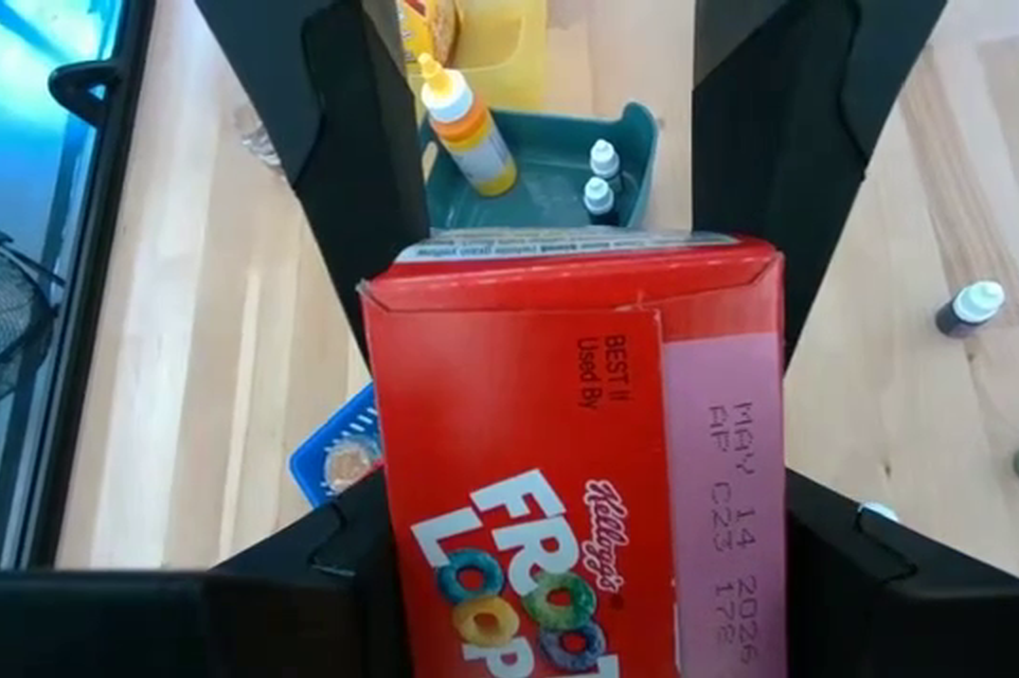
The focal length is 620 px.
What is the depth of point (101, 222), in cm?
53.4
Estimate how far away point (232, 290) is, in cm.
48.3
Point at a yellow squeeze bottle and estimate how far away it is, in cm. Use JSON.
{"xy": [461, 116], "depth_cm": 35.9}
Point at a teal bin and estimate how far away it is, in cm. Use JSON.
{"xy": [550, 141], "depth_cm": 41.8}
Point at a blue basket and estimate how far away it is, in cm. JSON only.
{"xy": [355, 419], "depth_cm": 36.3}
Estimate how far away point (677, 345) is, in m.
0.063
